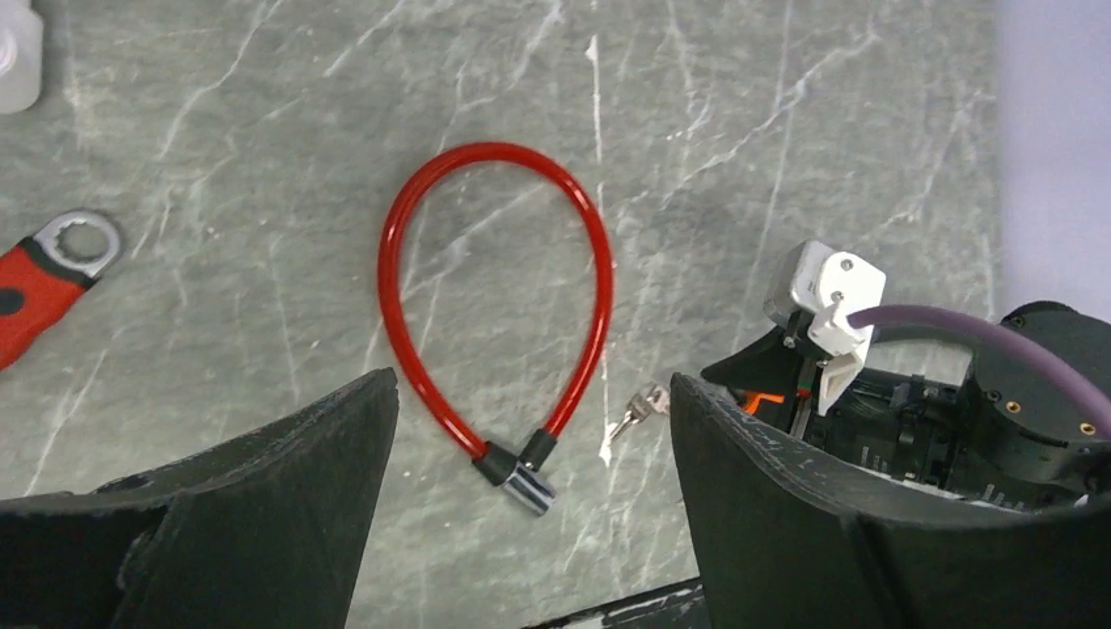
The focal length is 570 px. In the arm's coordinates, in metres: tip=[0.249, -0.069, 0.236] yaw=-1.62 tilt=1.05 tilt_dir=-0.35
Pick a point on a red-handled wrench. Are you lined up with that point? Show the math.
Red-handled wrench: pixel (47, 278)
Where the gripper would land if lowered straight down: (372, 372)
Offset right in the picture: about -0.156 m
Offset up in the picture: about 0.044 m
Picture right, in the arm's axes = (cos(yaw), sin(yaw)) = (cos(-1.62), sin(-1.62)) = (-0.049, -0.999)
Picture up, in the arm's axes = (-sin(yaw), cos(yaw)) = (0.999, -0.049)
Move = offset right * picture right + offset up * picture up = -0.156 * (-0.049, -0.999) + 0.044 * (0.999, -0.049) = (0.052, 0.154) m
Target = tip + move = (0.249, -0.069) + (0.052, 0.154) = (0.301, 0.085) m
Distance to move = sqrt(0.052^2 + 0.154^2) = 0.163 m
Lined up (within 0.02 m)? 0.163 >= 0.02, so no
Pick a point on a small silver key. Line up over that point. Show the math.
Small silver key: pixel (650, 402)
Where the gripper would land if lowered straight down: (372, 372)
Offset right in the picture: about 0.211 m
Offset up in the picture: about -0.022 m
Picture right, in the arm's axes = (cos(yaw), sin(yaw)) = (cos(-1.62), sin(-1.62)) = (-0.049, -0.999)
Picture up, in the arm's axes = (-sin(yaw), cos(yaw)) = (0.999, -0.049)
Move = offset right * picture right + offset up * picture up = 0.211 * (-0.049, -0.999) + (-0.022) * (0.999, -0.049) = (-0.032, -0.210) m
Target = tip + move = (0.249, -0.069) + (-0.032, -0.210) = (0.217, -0.279) m
Distance to move = sqrt((-0.032)^2 + (-0.210)^2) = 0.212 m
Lined up already (within 0.02 m)? 0.212 >= 0.02, so no
